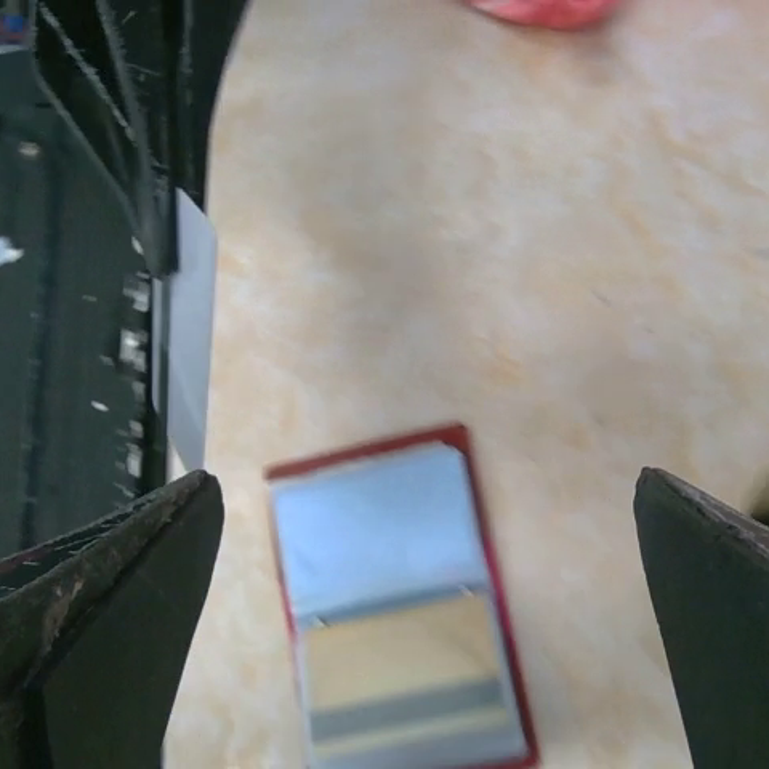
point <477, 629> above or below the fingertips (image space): Below.
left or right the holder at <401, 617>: Left.
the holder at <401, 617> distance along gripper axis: 4.2 cm.
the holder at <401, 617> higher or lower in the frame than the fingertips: Lower.
